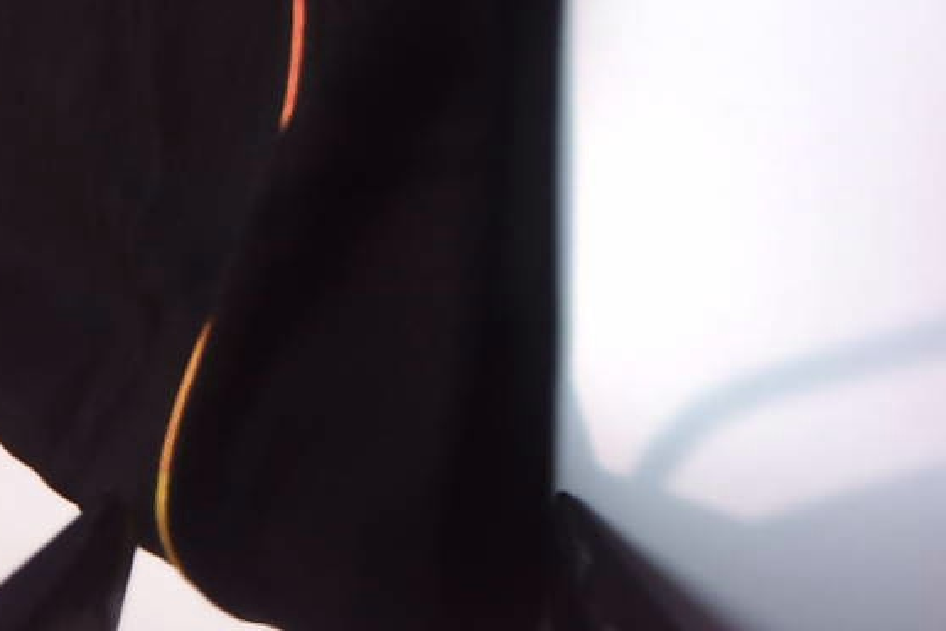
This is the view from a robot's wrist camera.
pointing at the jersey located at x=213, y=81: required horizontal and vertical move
33 mm left; 26 mm up
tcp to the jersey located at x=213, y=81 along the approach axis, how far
81 mm
